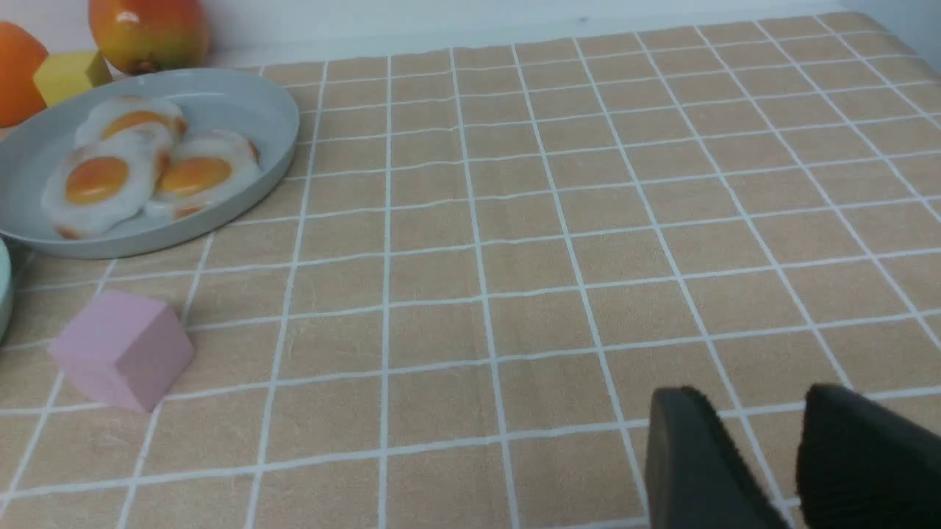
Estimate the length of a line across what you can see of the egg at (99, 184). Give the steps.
Real span ≈ 8.2 cm
Opposite edges: (47, 215), (173, 143)
Span in pixels = √((173 - 47)² + (215 - 143)²) = 145 px
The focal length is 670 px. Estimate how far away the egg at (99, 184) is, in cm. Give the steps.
Depth = focal length · real span / span in pixels = 670 · 8.2 / 145 = 37.9 cm
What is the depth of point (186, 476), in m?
0.26
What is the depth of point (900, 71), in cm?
45.9
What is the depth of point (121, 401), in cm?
28.1
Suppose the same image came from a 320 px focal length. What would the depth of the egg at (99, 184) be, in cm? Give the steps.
Depth = focal length · real span / span in pixels = 320 · 8.2 / 145 = 18.1 cm
